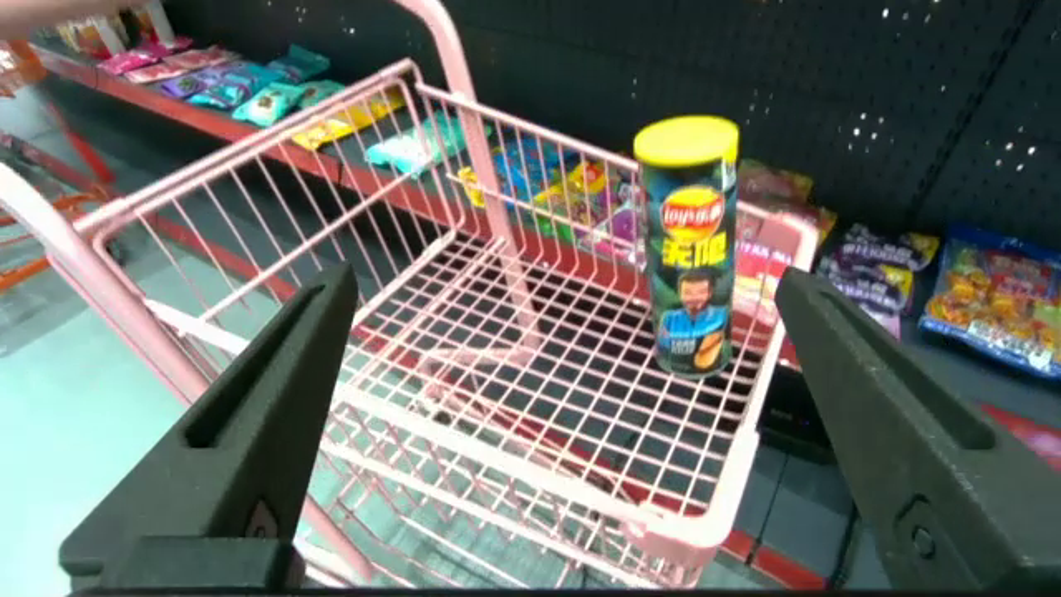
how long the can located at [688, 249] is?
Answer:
close to 21.1 cm
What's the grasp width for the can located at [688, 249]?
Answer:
Close to 6.2 cm.
